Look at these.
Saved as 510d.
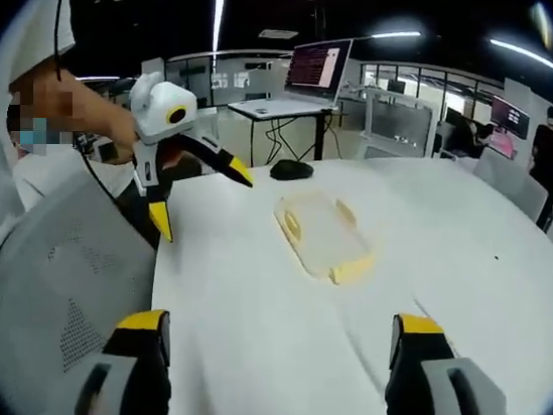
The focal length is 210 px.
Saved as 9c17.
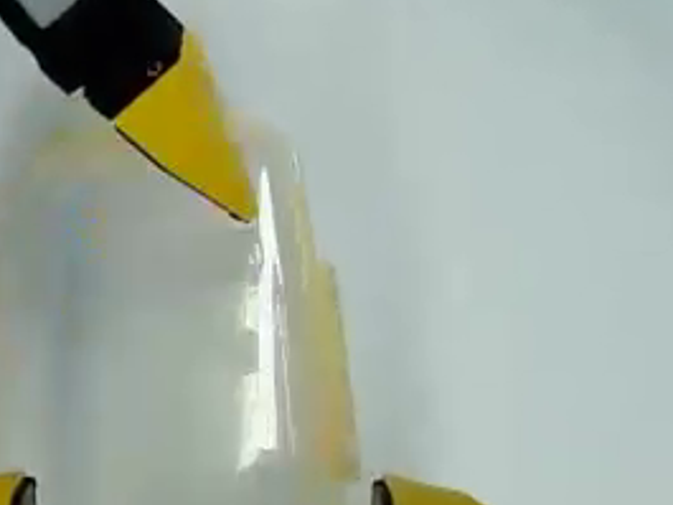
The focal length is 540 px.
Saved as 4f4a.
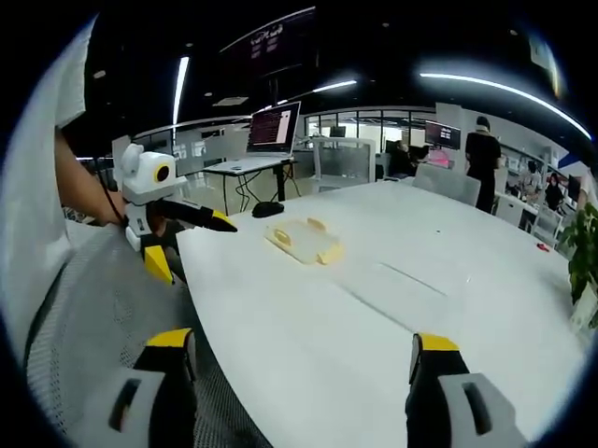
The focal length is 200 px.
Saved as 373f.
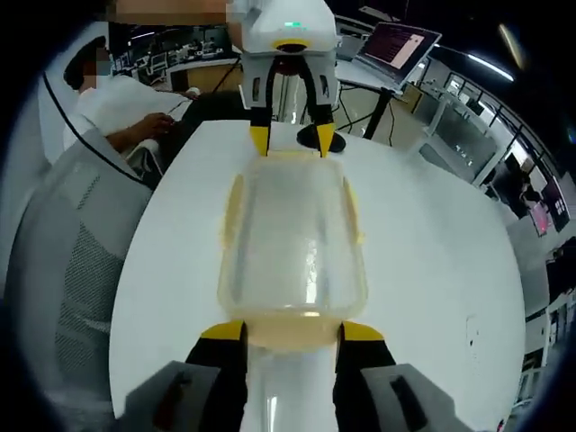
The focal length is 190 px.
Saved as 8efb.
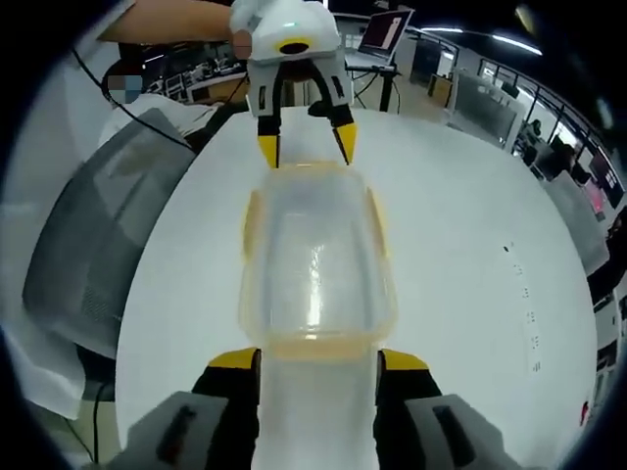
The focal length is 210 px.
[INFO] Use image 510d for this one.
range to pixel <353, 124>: 475 cm
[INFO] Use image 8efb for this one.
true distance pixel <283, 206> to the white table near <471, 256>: 28 cm
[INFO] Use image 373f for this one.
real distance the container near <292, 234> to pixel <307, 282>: 4 cm
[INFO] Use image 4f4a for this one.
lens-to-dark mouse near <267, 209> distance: 58 cm
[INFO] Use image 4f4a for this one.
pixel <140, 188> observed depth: 19 cm
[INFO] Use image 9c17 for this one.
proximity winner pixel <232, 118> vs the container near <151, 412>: the container near <151, 412>
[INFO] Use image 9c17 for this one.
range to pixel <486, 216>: 25 cm
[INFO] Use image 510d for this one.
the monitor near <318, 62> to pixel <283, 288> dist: 72 cm
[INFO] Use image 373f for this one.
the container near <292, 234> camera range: 15 cm
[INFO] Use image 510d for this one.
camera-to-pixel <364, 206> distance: 40 cm
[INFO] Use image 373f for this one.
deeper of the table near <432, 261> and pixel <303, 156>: the table near <432, 261>
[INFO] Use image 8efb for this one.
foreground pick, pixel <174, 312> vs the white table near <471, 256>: pixel <174, 312>
